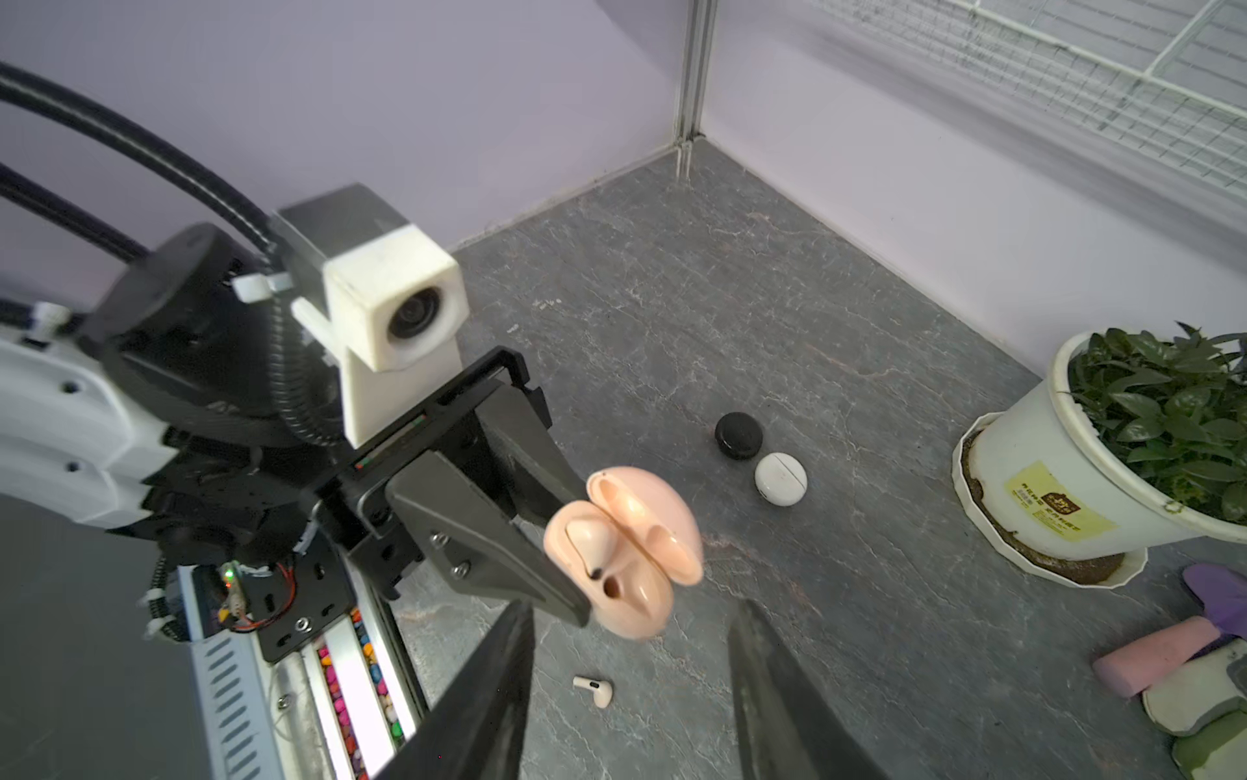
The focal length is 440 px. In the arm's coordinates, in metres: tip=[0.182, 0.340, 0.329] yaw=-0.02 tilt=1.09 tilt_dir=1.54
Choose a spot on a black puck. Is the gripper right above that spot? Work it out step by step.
Black puck: at (738, 431)
Going straight down, the gripper lands at: (621, 692)
Offset right in the picture ≈ 0.121 m
Offset up in the picture ≈ 0.216 m
Picture right, in the arm's axes = (cos(yaw), sin(yaw)) = (cos(-0.02), sin(-0.02)) = (1.000, -0.020)
Picture up, in the arm's axes = (-sin(yaw), cos(yaw)) = (0.020, 1.000)
Move = offset right × picture right + offset up × picture up = 0.121 × (1.000, -0.020) + 0.216 × (0.020, 1.000) = (0.125, 0.214) m
New position = tip + move = (0.182, 0.340) + (0.125, 0.214) = (0.307, 0.554) m
Length of the move = √(0.125² + 0.214²) = 0.248 m
Lined up (within 0.02 m)? 0.248 ≥ 0.02, so no
